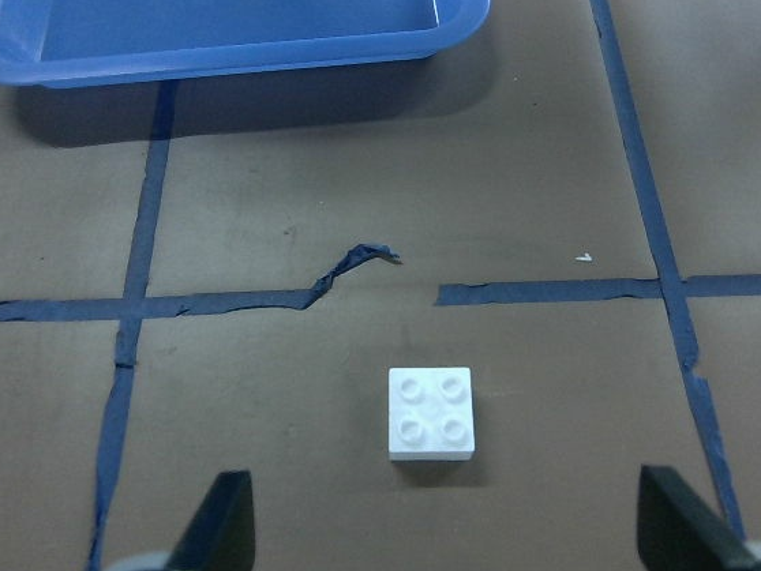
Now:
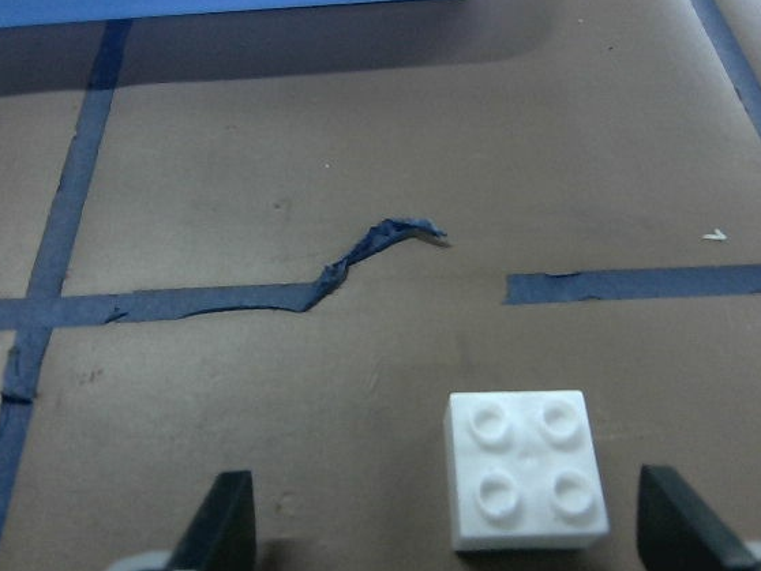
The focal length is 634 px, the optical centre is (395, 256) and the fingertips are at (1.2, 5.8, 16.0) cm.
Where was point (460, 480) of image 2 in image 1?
[390, 420]
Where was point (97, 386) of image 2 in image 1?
[173, 357]
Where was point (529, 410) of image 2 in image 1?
[435, 379]
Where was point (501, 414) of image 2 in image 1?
[417, 382]
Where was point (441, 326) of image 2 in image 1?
[392, 320]
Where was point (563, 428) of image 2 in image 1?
[454, 391]
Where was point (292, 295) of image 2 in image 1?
[295, 298]
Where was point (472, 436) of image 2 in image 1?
[399, 395]
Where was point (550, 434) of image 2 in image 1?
[445, 394]
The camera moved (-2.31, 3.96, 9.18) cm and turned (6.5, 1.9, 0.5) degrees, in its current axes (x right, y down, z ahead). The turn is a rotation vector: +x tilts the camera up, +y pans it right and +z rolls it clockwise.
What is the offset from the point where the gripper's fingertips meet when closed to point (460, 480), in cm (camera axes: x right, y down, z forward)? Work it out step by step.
In image 1: (390, 420)
Lens distortion: small
Without the rotation = (390, 420) rotated by (-6.5, -1.9, -0.5) degrees = (370, 500)
Parallax in x = 370 - 460 = -90 px
Pixels from centre = 370 - 395 = -25 px
Depth = (focal length * move right - pixels from centre * move ahead) / parallax = (634 * (-2.31) - (-25) * 9.18) / (-90) = (-1464.54 - (-229.5)) / (-90) = -1235.04 / (-90) = 13.7 cm
Right of the camera = (x - centre x) * depth / focal length = (460 - 395) * 13.7 / 634 = 1.4 cm
Down from the camera = (y - centre y) * depth / focal length = (480 - 256) * 13.7 / 634 = 4.8 cm
From the fingertips = (right, down, depth) - fingertips = (1.4, 4.8, 13.7) - (1.2, 5.8, 16.0) = (0.2, -1.0, -2.3) cm
Between the fingers? maybe
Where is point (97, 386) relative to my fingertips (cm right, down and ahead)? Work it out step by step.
In image 1: (173, 357)
Lens distortion: small
Without the rotation = (173, 357) rotated by (-6.5, -1.9, -0.5) degrees = (144, 436)
Parallax in y = 436 - 386 = 50 px
Pixels from centre = 436 - 256 = 180 px
Depth = (focal length * move down - pixels from centre * move ahead) / parallax = (634 * 3.96 - 180 * 9.18) / 50 = (2510.64 - 1652.4) / 50 = 858.24 / 50 = 17.2 cm
Right of the camera = (x - centre x) * depth / focal length = (97 - 395) * 17.2 / 634 = -8.1 cm
Down from the camera = (y - centre y) * depth / focal length = (386 - 256) * 17.2 / 634 = 3.5 cm
From the fingertips = (right, down, depth) - fingertips = (-8.1, 3.5, 17.2) - (1.2, 5.8, 16.0) = (-9.3, -2.3, 1.2) cm
Between the fingers? no
